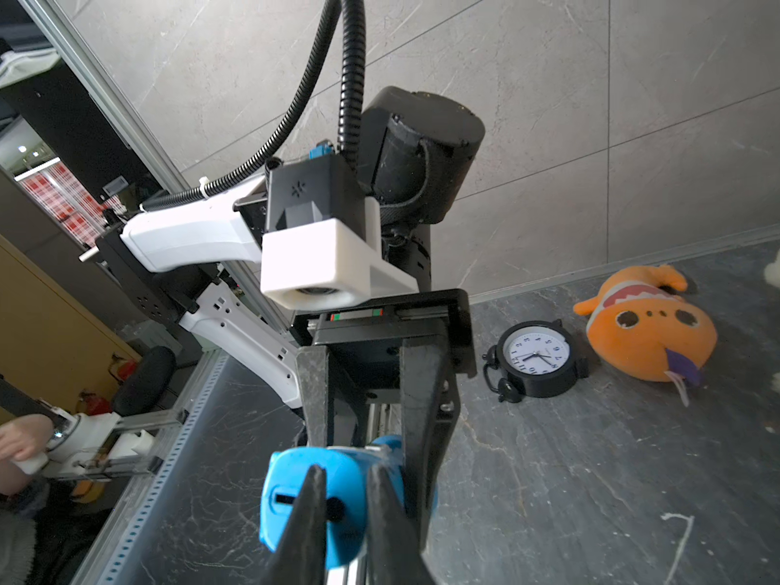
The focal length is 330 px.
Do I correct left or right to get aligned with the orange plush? Right
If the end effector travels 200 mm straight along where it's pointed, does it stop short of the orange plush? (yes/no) Yes
